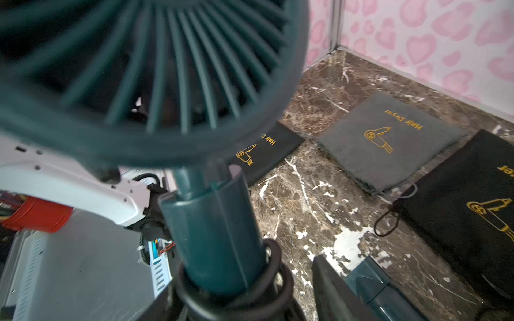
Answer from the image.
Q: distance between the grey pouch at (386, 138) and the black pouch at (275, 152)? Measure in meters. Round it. 0.27 meters
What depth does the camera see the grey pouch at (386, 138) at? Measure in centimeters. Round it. 43 centimeters
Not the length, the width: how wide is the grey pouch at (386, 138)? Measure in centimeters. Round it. 24 centimeters
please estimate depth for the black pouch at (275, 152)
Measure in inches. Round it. 19 inches
